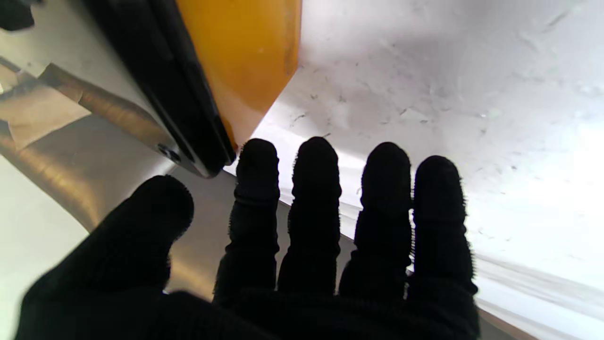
Distance of the spot at (x=515, y=140) from the lens (cm)?
roughly 10.8 centimeters
From the camera's point of view, which is nearer: the spot at (x=388, y=194) or the spot at (x=541, y=219)?
the spot at (x=388, y=194)
Is the distance from the camera to the spot at (x=551, y=309) smaller than the distance from the camera to the spot at (x=222, y=246)? (yes/no)
yes
Give the depth of the spot at (x=288, y=61) relative to the camera. Report lengths in cm.
roughly 12.1 centimeters
